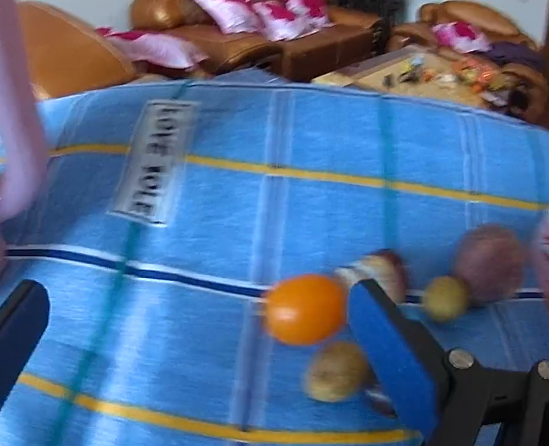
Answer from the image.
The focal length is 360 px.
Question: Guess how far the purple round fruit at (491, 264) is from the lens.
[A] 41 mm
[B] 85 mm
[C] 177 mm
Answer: [C]

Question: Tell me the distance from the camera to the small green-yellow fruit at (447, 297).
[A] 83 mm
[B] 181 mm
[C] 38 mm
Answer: [B]

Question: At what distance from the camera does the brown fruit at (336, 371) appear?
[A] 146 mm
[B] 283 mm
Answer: [A]

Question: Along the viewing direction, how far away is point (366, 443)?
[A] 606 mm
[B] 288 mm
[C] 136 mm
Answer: [C]

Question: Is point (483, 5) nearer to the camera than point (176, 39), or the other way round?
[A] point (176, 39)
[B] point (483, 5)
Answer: [A]

